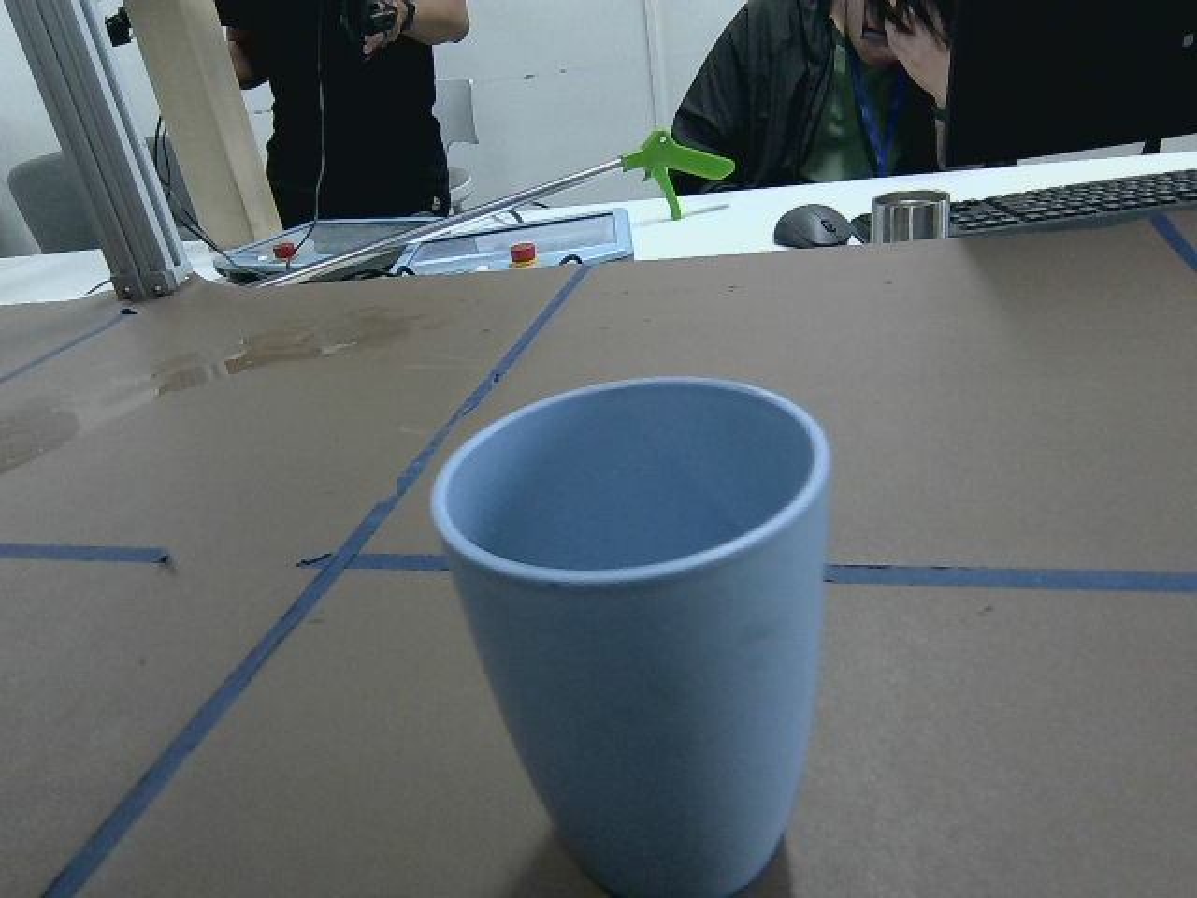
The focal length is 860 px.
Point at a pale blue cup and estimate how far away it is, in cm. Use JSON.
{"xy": [633, 524], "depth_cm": 21.2}
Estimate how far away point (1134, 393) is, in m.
0.39
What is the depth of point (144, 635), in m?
0.33
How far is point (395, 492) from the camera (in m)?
0.40
